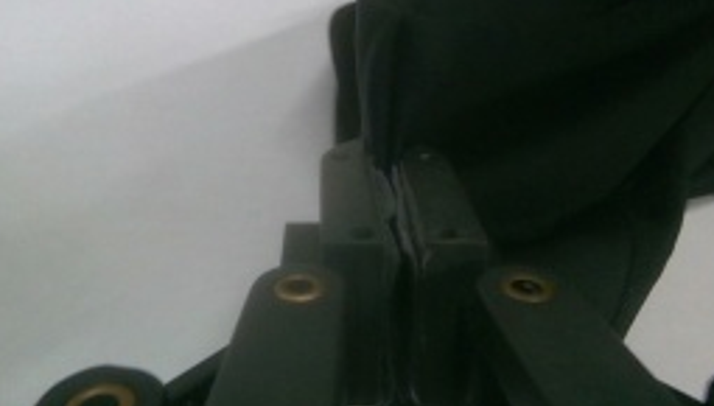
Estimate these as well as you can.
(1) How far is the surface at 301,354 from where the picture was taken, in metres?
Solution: Looks like 0.063 metres.
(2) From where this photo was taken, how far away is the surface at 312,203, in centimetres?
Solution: It's about 20.4 centimetres away.
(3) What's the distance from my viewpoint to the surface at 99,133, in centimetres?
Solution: Looks like 19.2 centimetres.
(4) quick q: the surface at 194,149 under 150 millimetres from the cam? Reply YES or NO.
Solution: NO.
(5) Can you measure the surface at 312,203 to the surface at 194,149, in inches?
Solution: approx 1.7 inches
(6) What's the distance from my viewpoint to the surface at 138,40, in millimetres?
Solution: Close to 217 millimetres.
